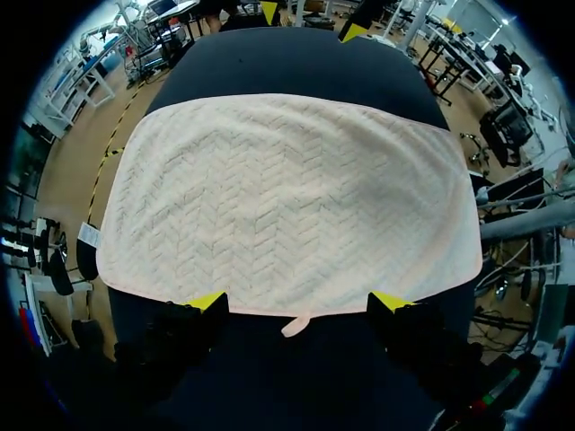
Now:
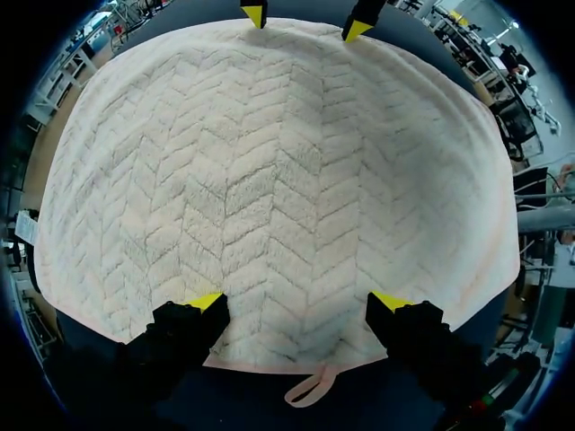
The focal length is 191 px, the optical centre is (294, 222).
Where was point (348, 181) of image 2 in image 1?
[313, 215]
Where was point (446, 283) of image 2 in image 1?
[385, 271]
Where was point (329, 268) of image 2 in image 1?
[303, 257]
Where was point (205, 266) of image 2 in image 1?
[245, 256]
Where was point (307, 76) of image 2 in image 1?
[294, 153]
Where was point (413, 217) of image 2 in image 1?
[354, 231]
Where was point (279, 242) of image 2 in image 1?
[280, 245]
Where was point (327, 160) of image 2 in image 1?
[302, 205]
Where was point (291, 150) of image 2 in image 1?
[284, 201]
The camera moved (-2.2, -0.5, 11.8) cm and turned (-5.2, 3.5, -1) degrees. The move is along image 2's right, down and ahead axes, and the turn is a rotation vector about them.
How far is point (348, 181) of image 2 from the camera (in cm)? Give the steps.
Same point in image 1: (313, 215)
Lens distortion: small
With the camera's turn undone = (313, 215) rotated by (5.2, -3.5, 1) degrees = (302, 198)
Disparity in x = 302 - 348 = -46 px
Pixels from centre = 302 - 294 = 8 px
Depth = (focal length · move right - pixels from centre · move ahead) / disparity = (191 · (-2.2) - 8 · 11.8) / (-46) = (-420.2 - 94.4) / (-46) = -514.6 / (-46) = 11.2 cm
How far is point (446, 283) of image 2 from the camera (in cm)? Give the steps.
Same point in image 1: (385, 271)
Lens distortion: too large to triangulate
Estimated depth ≈ 11.4 cm
